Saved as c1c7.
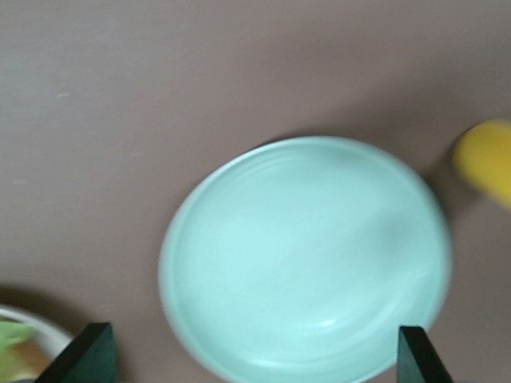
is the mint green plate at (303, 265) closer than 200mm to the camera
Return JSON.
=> {"answer": false}
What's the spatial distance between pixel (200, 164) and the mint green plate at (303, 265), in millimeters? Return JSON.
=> {"answer_mm": 106}
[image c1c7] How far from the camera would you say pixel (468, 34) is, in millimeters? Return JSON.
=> {"answer_mm": 314}
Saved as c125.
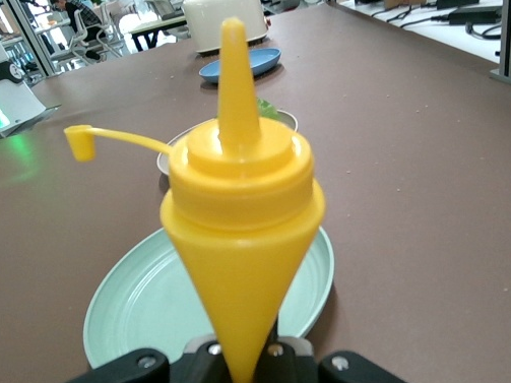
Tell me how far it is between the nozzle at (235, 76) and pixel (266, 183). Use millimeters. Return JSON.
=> {"answer_mm": 25}
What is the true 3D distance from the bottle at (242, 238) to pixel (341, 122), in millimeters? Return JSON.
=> {"answer_mm": 496}
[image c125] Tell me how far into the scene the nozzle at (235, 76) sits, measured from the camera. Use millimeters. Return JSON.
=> {"answer_mm": 88}
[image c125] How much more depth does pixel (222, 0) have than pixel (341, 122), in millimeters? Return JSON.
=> {"answer_mm": 568}
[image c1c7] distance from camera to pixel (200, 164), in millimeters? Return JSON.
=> {"answer_mm": 344}
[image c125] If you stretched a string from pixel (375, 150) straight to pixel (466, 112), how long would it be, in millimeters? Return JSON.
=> {"answer_mm": 142}
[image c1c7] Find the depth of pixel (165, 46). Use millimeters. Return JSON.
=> {"answer_mm": 319}
